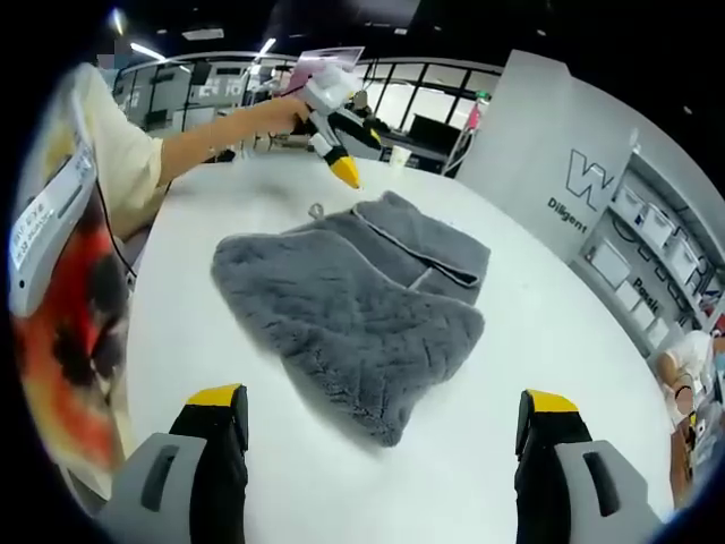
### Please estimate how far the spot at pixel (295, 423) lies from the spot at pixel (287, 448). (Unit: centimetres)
about 2.1cm

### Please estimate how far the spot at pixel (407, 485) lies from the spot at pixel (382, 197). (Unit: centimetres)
about 48.0cm

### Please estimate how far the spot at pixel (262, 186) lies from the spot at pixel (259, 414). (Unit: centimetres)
about 41.1cm

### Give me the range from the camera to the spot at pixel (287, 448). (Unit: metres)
about 0.126m

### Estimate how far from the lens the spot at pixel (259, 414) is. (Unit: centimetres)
about 13.8cm

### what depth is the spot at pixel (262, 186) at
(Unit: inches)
about 15.9in

